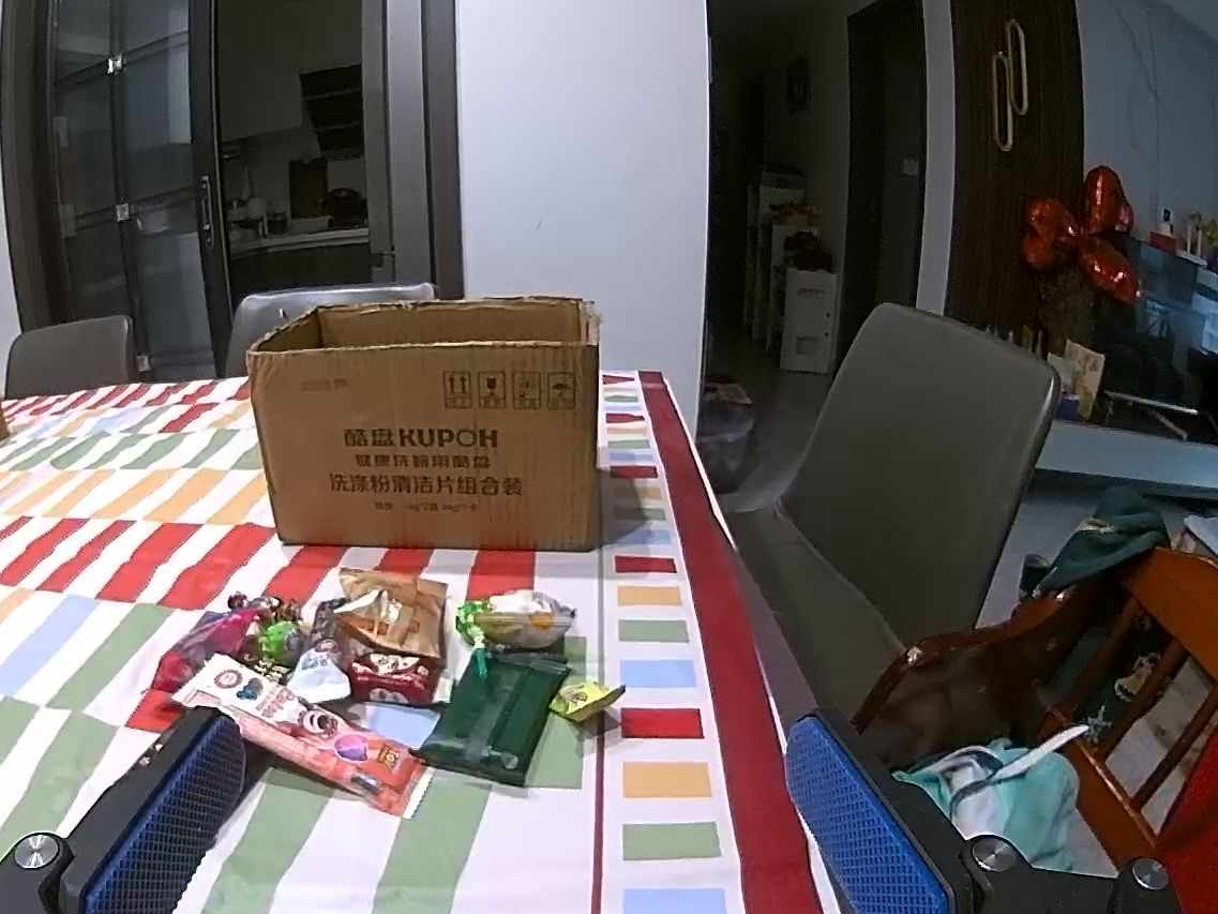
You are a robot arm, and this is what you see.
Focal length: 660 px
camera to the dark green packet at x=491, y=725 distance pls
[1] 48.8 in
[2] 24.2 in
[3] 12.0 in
3
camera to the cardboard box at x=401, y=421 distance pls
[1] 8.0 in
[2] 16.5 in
2
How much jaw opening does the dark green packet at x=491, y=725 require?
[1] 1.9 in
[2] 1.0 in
1
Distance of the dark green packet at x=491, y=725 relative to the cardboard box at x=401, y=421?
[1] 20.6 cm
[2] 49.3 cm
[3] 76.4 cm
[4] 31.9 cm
1
